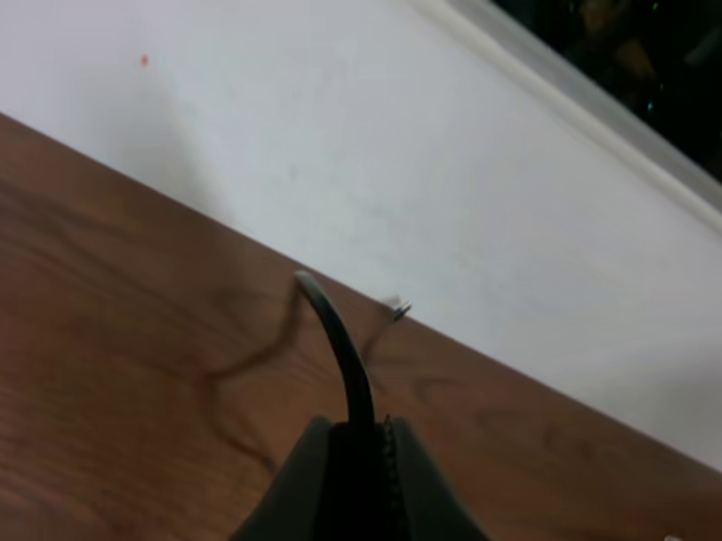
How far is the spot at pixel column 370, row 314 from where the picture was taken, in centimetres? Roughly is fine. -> 68 centimetres.
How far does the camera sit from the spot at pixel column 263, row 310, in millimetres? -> 596 millimetres.
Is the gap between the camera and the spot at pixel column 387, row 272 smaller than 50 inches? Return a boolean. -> True
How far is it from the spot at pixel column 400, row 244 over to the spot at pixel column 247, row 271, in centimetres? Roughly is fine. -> 19 centimetres.
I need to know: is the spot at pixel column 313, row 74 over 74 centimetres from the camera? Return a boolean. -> False
